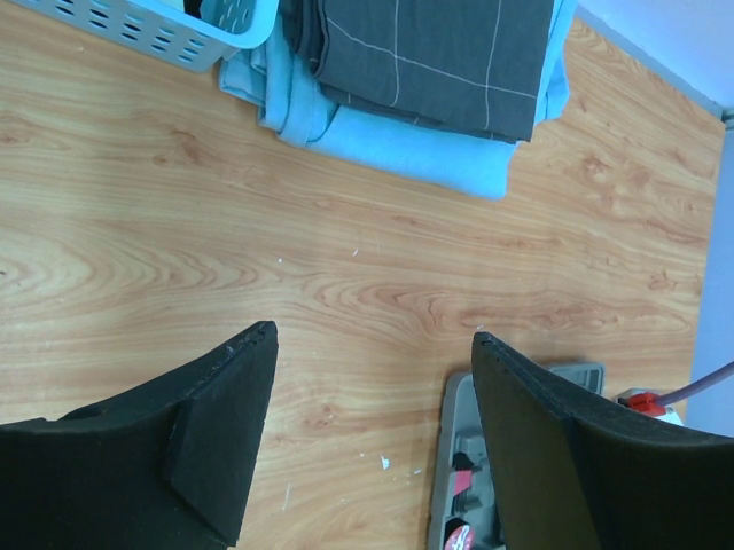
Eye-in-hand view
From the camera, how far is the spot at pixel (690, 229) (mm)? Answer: Estimated at 699 millimeters.
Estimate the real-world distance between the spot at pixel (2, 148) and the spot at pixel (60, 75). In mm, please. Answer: Looks like 51 millimeters.
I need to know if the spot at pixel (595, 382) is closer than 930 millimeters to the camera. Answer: yes
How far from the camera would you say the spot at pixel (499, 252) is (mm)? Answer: Roughly 459 millimeters.
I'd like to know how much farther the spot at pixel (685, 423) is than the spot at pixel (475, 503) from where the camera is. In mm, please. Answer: by 337 millimeters
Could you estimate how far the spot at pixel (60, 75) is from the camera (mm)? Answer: Maybe 248 millimeters.
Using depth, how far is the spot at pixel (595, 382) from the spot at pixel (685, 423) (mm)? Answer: Straight line: 380 millimeters.
